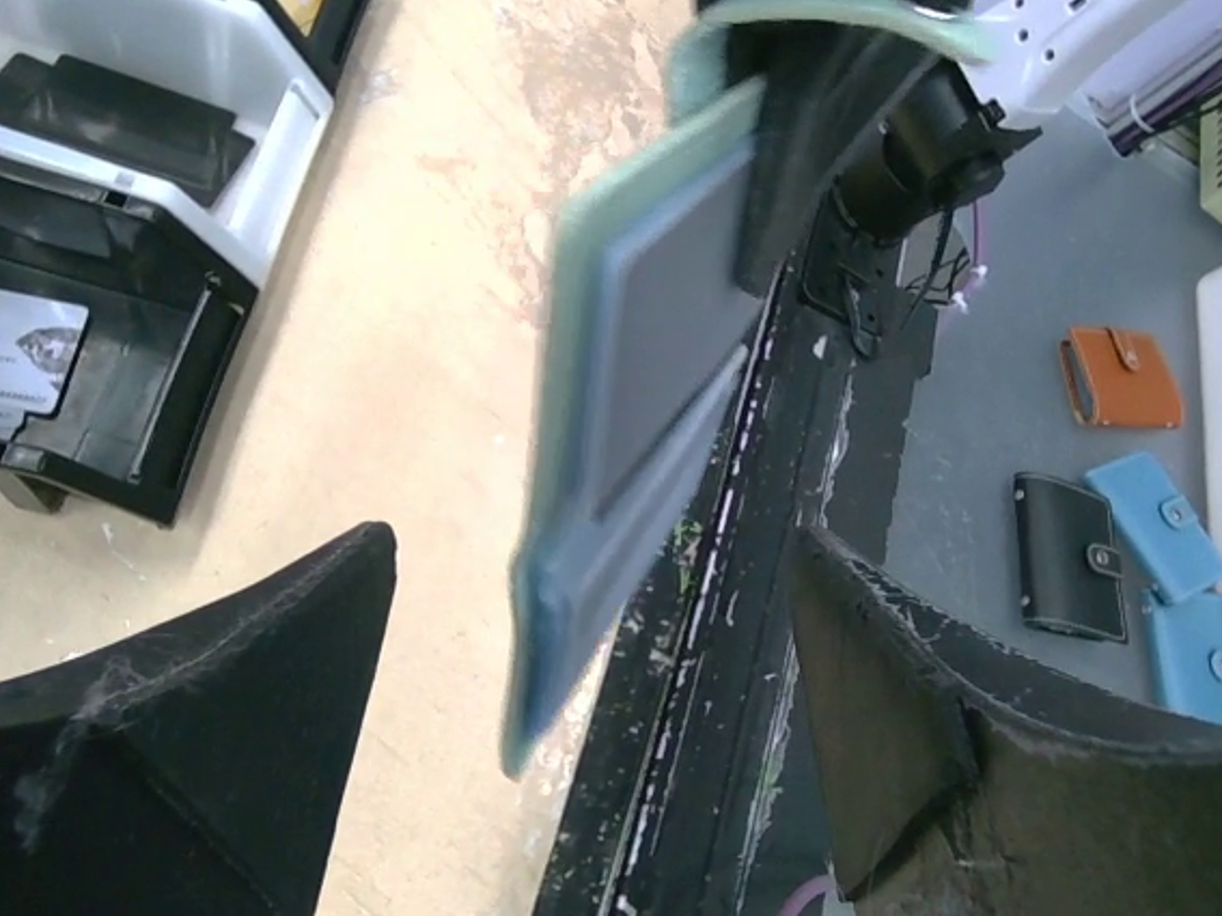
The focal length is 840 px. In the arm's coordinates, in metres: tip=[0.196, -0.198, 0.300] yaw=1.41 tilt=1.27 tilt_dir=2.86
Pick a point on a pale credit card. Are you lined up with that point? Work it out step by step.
Pale credit card: at (9, 345)
Going straight down, the gripper lands at: (585, 552)
Offset right in the image ≈ -0.187 m
Offset up in the image ≈ 0.138 m
Image right, in the arm's axes = (cos(yaw), sin(yaw)) = (cos(1.41), sin(1.41)) = (0.160, 0.987)
Image up, in the arm's axes = (-sin(yaw), cos(yaw)) = (-0.987, 0.160)
Move = offset right * image right + offset up * image up = -0.187 * (0.160, 0.987) + 0.138 * (-0.987, 0.160) = (-0.166, -0.162) m
Goal = tip + move = (0.196, -0.198) + (-0.166, -0.162) = (0.030, -0.360) m
Length of the move = sqrt((-0.166)^2 + (-0.162)^2) = 0.232 m
Lined up (within 0.02 m)? 0.232 >= 0.02, so no
